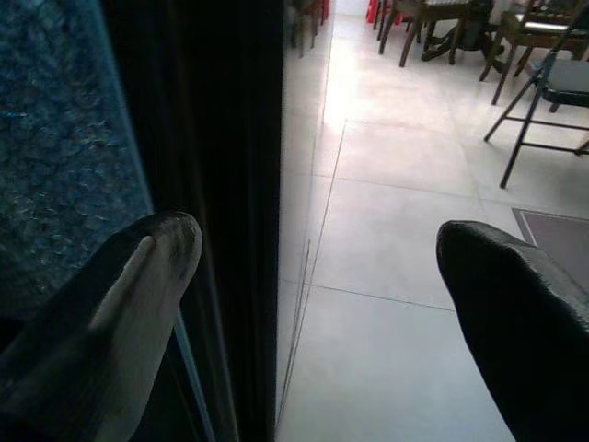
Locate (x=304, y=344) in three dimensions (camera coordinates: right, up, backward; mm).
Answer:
(26, -310, -903)

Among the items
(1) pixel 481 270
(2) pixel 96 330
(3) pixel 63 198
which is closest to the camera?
(2) pixel 96 330

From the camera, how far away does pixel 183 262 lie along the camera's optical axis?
0.308 feet

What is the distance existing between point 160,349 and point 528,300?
74 mm

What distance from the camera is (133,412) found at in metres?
0.068

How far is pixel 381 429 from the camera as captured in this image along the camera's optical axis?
78.7 cm

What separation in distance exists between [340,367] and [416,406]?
0.179m

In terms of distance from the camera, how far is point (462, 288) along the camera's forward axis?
0.294ft

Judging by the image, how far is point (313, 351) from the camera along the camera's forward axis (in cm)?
89.3

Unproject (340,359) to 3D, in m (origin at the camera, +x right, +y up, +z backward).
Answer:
(0.110, -0.337, -0.880)

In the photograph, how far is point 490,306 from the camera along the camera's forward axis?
77mm

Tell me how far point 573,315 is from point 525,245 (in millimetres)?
19

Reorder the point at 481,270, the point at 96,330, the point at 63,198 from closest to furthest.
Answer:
the point at 96,330 → the point at 481,270 → the point at 63,198

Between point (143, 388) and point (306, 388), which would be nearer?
point (143, 388)

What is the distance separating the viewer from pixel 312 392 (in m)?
0.835

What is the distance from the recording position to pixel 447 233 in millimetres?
99

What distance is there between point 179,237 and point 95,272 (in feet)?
0.078

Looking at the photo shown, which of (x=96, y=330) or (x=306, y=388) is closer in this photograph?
(x=96, y=330)

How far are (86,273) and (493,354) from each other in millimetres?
82

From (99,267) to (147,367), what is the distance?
0.072 ft

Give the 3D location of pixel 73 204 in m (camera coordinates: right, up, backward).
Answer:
(-0.105, 0.006, -0.177)

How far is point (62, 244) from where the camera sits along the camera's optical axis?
7.95 inches

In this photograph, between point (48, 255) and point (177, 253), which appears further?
point (48, 255)
